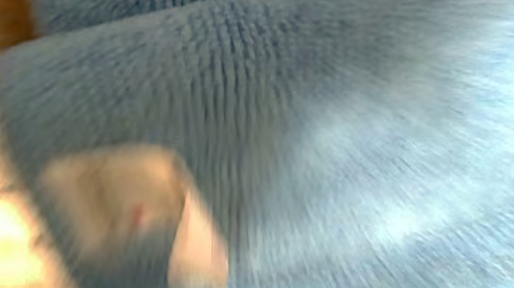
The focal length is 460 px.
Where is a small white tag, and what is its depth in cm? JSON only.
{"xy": [121, 186], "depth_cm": 9.9}
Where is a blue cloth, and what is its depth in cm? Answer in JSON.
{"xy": [411, 112], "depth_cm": 10.6}
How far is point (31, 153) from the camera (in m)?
0.093
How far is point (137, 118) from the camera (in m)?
0.094
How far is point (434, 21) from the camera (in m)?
0.098
